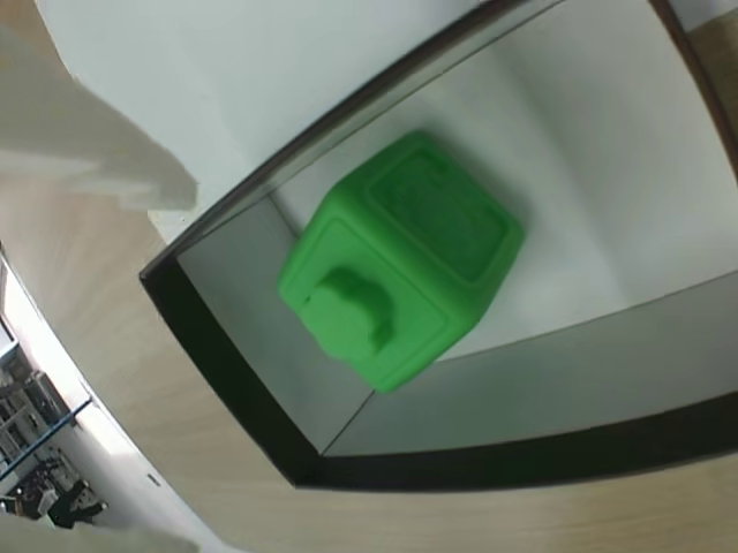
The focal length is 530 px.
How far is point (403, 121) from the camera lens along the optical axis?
0.720 ft

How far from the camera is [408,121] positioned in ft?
0.716
